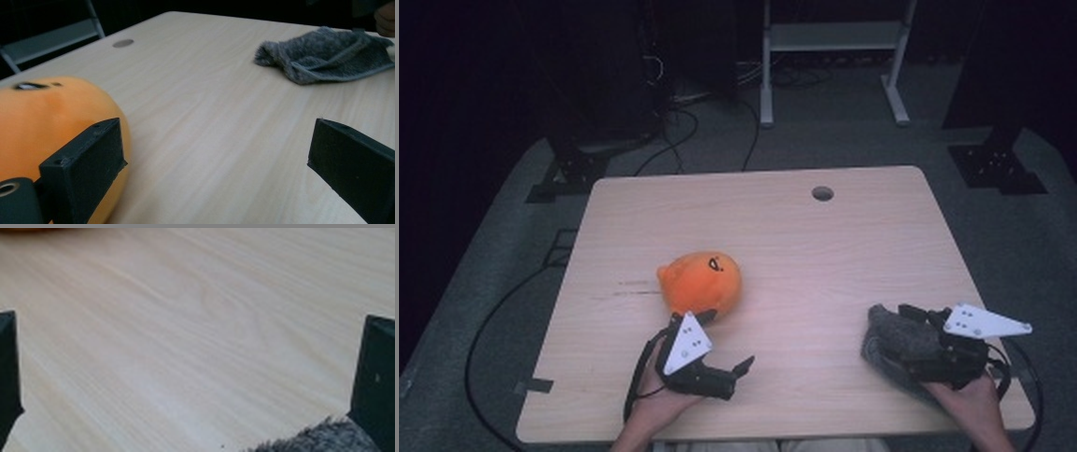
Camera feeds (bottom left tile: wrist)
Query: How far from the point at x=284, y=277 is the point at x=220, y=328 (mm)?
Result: 68
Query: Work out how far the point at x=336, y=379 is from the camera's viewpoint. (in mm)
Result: 241
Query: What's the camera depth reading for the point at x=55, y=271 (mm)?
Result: 311
